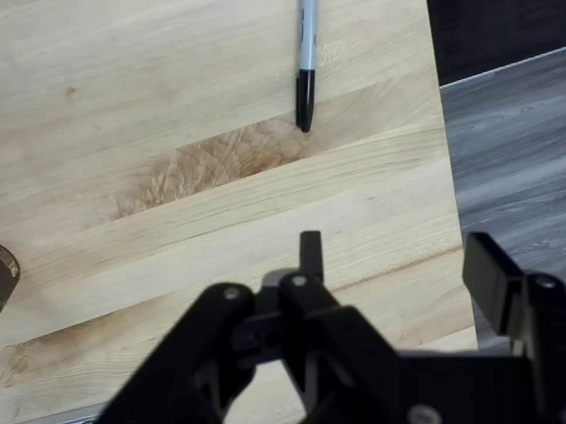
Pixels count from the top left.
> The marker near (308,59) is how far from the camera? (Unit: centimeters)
34.5 centimeters
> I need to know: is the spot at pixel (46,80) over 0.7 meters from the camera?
no
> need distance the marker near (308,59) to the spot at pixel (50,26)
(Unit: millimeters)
187 millimeters
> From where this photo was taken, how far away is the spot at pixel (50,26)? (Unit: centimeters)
32.6 centimeters
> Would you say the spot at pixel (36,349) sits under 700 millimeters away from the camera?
yes
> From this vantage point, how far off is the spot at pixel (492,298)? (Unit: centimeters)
13.7 centimeters
